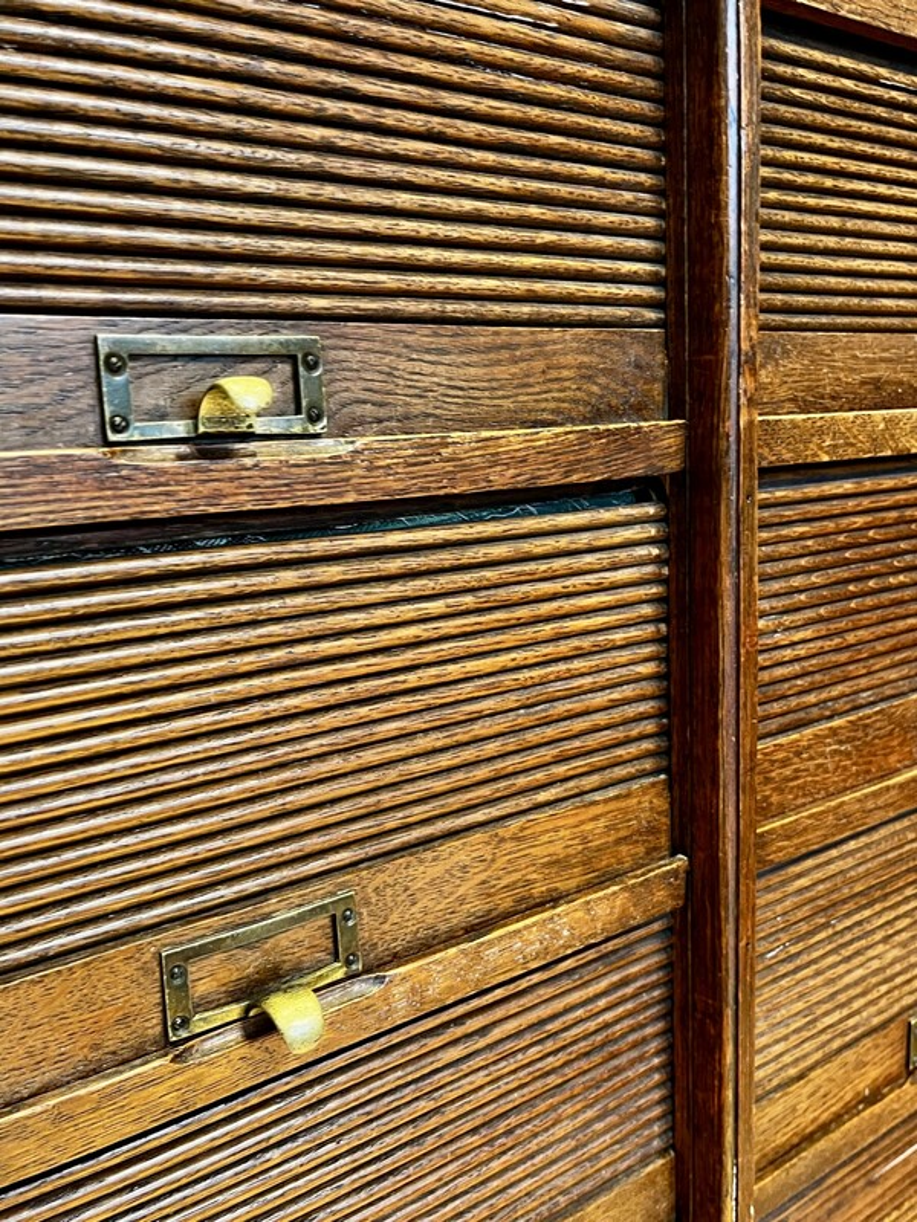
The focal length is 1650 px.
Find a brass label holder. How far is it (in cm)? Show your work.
Position in the image: (207, 344)
Endpoints: (100, 384), (323, 384)
Size in pixels = 323 - 100 = 223 px
True size ≈ 6.6 cm
Depth = focal length · true size / size in pixels = 1650 · 6.6 / 223 = 48.8 cm
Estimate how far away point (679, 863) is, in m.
0.634
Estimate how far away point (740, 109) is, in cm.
59.1
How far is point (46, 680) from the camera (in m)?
0.479
